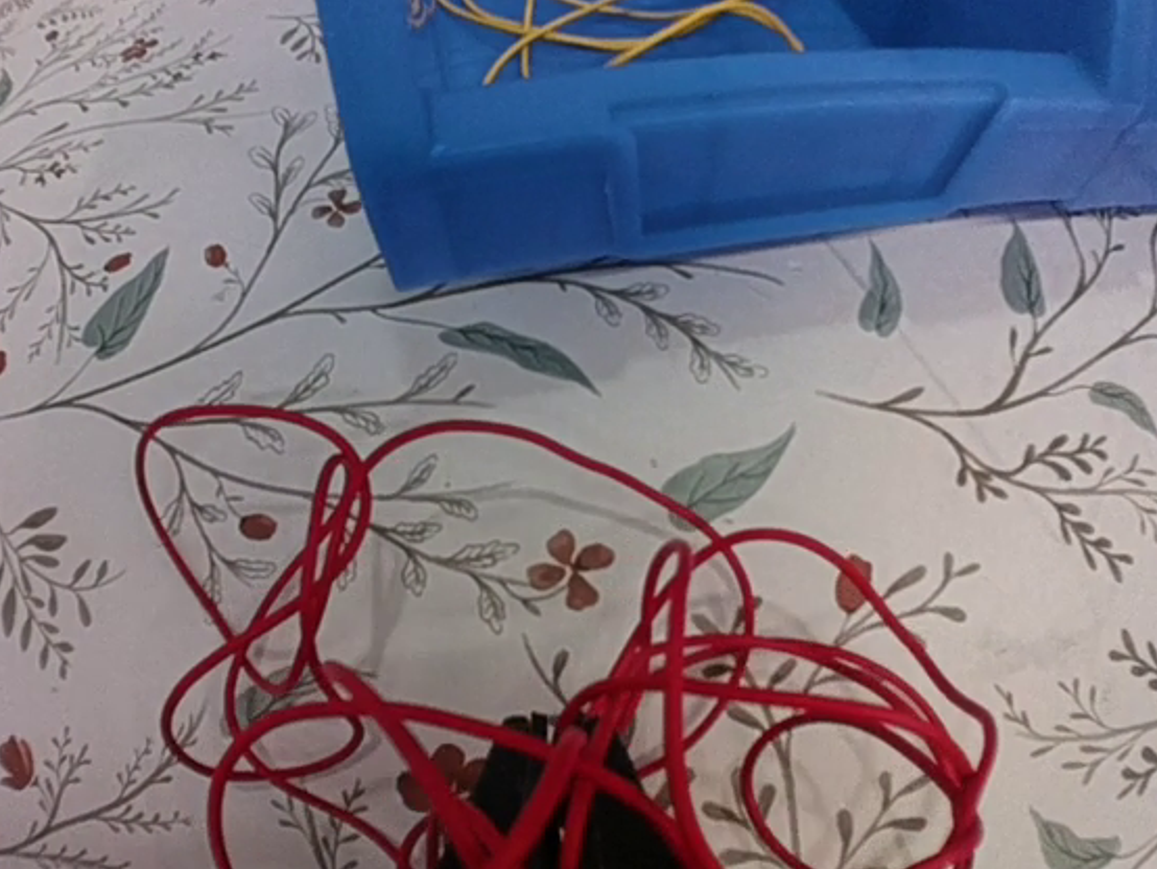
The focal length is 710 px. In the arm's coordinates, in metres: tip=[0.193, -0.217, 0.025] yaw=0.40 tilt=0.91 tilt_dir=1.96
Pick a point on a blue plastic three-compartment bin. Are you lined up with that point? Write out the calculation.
Blue plastic three-compartment bin: pixel (1047, 99)
Where the gripper would land if lowered vertically: (557, 738)
Offset right in the image ≈ 0.088 m
Offset up in the image ≈ 0.096 m
Image right, in the arm's axes = (cos(yaw), sin(yaw)) = (cos(0.40), sin(0.40)) = (0.921, 0.389)
Image up, in the arm's axes = (-sin(yaw), cos(yaw)) = (-0.389, 0.921)
Move = offset right * image right + offset up * image up = 0.088 * (0.921, 0.389) + 0.096 * (-0.389, 0.921) = (0.044, 0.123) m
New position = tip + move = (0.193, -0.217) + (0.044, 0.123) = (0.237, -0.094) m
Length of the move = sqrt(0.044^2 + 0.123^2) = 0.131 m
Lined up (within 0.02 m)? 0.131 >= 0.02, so no
